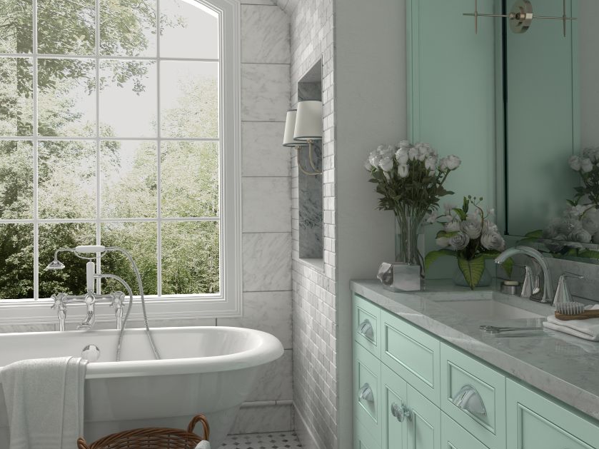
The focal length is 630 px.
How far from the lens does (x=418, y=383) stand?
2172 mm

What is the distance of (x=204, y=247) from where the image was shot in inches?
360

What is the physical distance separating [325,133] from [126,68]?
652 centimetres

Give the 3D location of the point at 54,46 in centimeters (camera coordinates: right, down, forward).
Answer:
(-343, -250, 867)

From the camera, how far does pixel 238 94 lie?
4089mm

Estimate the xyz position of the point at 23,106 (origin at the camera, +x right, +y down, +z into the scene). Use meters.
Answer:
(-3.84, -1.65, 8.63)

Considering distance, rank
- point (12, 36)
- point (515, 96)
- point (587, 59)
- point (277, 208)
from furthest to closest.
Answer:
1. point (12, 36)
2. point (277, 208)
3. point (515, 96)
4. point (587, 59)

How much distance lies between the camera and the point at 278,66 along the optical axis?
163 inches

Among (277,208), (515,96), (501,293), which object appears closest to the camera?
(501,293)

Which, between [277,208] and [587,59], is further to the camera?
[277,208]

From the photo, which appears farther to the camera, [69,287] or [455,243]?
[69,287]

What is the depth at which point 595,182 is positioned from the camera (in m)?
2.36

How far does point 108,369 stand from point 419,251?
1521 mm

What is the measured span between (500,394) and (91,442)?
85.8 inches

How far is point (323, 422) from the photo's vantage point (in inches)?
131

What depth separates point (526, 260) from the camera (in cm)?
282

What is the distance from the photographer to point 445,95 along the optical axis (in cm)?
302

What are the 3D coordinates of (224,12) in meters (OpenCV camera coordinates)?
(-0.49, -1.38, 4.06)

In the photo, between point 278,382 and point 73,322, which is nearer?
point 73,322

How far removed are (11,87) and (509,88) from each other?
300 inches

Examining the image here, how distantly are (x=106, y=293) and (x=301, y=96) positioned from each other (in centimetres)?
601

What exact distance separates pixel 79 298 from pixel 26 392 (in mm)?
1014

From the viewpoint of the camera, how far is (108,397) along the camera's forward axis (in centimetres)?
301
